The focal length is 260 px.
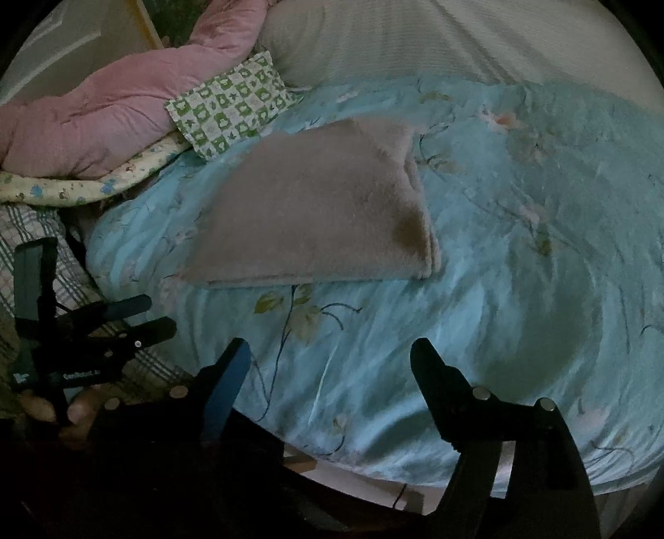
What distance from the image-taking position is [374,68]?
51.7 centimetres

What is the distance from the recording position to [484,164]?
260 mm

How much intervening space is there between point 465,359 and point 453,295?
0.05 metres

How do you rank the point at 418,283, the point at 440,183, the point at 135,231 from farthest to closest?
the point at 135,231 > the point at 440,183 > the point at 418,283

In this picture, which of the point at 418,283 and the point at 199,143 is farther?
the point at 199,143

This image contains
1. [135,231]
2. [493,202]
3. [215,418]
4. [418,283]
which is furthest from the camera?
[135,231]

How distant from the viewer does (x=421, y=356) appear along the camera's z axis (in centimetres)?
10.0

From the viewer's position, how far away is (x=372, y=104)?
1.511ft

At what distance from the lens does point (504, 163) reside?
0.25m

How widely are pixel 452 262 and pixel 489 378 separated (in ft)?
0.31

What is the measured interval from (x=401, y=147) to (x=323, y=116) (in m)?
0.36

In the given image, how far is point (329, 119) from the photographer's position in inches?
18.84

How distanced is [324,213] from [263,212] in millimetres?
63

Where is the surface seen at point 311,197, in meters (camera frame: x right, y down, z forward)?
(-0.017, -0.068, 0.216)

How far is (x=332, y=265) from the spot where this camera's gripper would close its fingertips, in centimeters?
7.1

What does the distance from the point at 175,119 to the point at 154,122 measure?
2.20 inches

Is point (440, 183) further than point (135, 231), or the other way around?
point (135, 231)

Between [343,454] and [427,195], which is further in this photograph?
[427,195]

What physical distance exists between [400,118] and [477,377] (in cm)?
44.3

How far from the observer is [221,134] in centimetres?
53.0

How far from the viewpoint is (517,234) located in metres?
0.18

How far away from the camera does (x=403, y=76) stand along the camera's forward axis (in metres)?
0.51

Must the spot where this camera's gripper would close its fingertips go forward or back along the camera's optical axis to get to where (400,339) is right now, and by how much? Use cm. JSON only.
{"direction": "forward", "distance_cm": 3.7}

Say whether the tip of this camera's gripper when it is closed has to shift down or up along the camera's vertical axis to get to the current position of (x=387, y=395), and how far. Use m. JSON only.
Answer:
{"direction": "down", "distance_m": 0.043}

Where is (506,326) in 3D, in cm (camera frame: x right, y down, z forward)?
(11.8, 3.5, 14.2)

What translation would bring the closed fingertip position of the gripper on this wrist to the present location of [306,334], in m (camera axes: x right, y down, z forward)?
(-0.019, 0.008, 0.062)

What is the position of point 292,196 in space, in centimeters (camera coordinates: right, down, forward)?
(-3.5, -7.2, 22.4)
